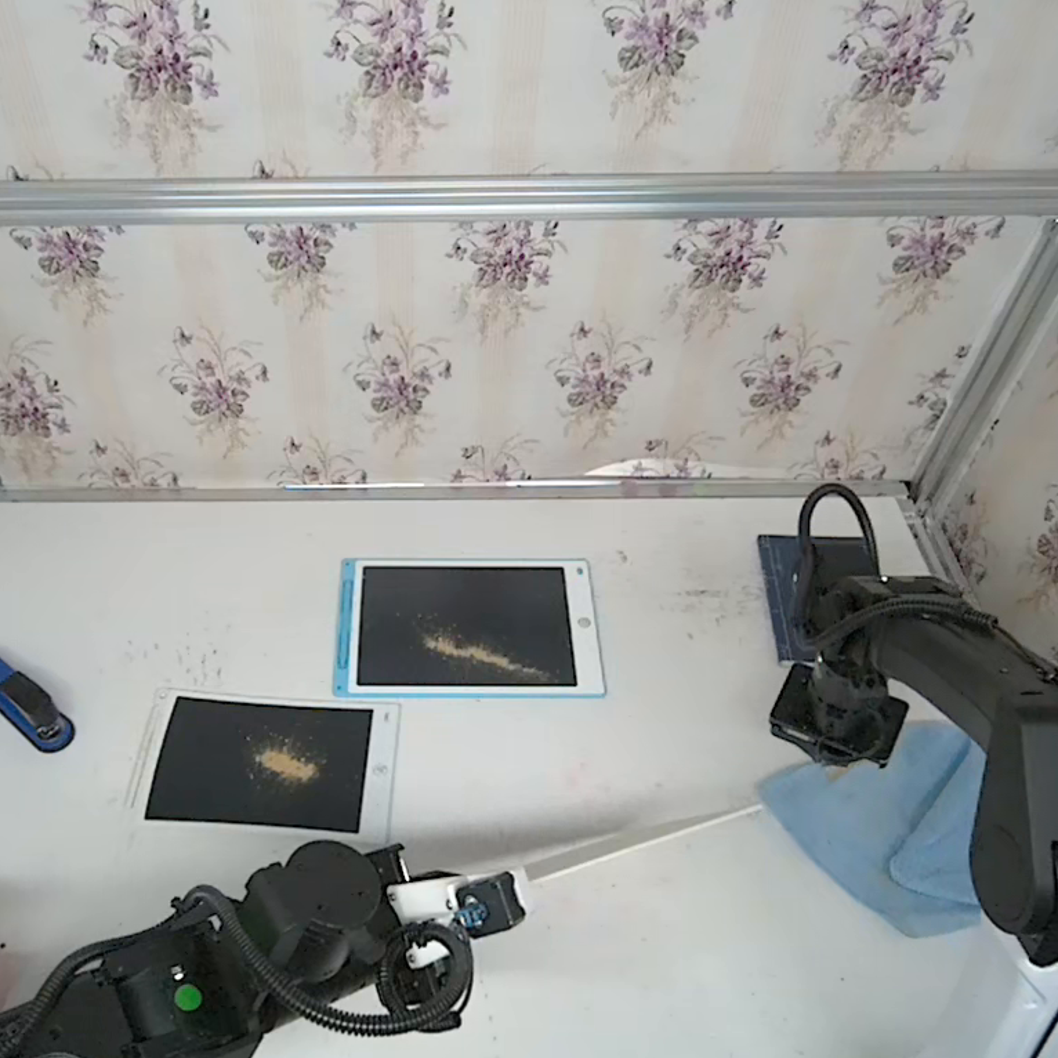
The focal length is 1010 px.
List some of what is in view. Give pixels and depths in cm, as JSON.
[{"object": "blue framed drawing tablet", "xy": [475, 627], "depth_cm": 110.6}]
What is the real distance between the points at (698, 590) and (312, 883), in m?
0.71
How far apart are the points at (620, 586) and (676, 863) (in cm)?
34.4
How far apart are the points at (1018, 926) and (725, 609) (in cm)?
62.8
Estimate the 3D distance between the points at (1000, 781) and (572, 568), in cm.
64.5
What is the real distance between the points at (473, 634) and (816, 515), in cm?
37.9
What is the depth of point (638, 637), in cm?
109.6
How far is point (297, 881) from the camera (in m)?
0.56
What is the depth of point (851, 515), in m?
0.91
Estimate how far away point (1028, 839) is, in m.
0.52
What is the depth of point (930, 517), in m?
1.28
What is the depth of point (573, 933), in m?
0.90
